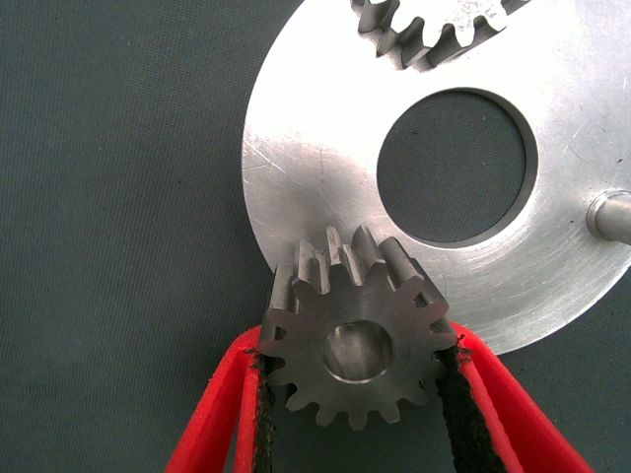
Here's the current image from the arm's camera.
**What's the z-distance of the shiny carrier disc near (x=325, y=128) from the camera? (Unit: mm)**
105 millimeters

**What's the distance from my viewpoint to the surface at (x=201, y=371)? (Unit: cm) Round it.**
13 centimeters

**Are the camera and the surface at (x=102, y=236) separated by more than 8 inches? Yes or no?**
no

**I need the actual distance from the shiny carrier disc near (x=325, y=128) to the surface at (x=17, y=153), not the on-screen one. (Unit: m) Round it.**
0.09 meters

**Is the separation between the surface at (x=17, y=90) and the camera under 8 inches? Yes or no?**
yes

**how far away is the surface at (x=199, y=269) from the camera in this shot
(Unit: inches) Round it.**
5 inches

